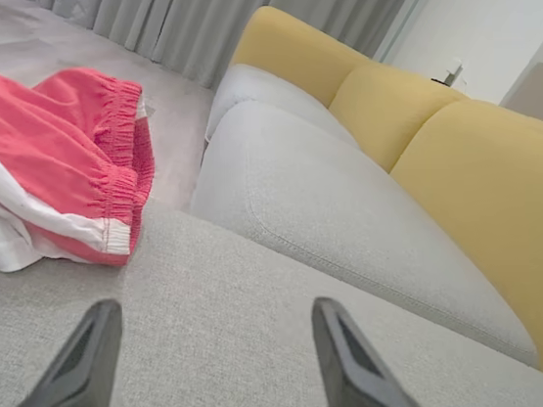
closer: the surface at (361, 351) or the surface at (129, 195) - the surface at (361, 351)
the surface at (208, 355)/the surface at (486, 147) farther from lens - the surface at (486, 147)
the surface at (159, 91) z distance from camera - 9.2 feet
